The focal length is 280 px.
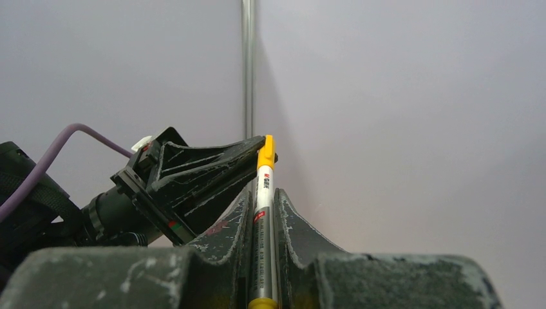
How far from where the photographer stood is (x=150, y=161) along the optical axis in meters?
0.231

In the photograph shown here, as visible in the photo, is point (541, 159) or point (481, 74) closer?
point (541, 159)

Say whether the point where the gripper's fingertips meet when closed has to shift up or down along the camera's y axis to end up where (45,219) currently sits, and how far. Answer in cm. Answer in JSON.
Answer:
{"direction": "down", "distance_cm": 2.7}

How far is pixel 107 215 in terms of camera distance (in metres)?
0.215

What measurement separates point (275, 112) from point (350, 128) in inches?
10.46

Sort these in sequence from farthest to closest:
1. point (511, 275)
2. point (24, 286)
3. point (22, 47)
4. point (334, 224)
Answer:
1. point (334, 224)
2. point (511, 275)
3. point (22, 47)
4. point (24, 286)

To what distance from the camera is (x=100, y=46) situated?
2.015 ft

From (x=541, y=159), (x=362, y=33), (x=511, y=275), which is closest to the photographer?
(x=541, y=159)

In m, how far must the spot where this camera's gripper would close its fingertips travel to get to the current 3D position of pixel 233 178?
0.064

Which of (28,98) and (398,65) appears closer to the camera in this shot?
(28,98)

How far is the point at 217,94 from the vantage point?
2.891 ft

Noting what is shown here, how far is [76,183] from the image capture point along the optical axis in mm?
560

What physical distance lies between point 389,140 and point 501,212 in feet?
0.920

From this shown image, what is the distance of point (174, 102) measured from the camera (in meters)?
0.760

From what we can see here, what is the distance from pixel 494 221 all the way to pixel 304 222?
69.4cm

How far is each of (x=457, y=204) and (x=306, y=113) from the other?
1.514 ft

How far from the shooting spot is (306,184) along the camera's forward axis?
86.8cm

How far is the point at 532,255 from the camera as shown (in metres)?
0.562

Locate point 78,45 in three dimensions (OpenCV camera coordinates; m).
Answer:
(-0.410, -0.234, 0.579)

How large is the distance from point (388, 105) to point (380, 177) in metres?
0.191

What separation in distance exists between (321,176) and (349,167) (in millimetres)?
92

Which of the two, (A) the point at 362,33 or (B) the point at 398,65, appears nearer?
(B) the point at 398,65

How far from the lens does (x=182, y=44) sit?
2.558 feet

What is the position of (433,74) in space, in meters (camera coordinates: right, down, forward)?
(0.378, -0.192, 0.652)

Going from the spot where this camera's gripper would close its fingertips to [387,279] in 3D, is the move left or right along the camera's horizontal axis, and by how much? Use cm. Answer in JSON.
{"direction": "right", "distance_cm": 1.7}

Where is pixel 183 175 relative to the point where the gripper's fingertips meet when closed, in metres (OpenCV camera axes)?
(-0.059, -0.007, 0.045)

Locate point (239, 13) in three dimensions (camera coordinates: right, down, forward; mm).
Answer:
(-118, -495, 961)
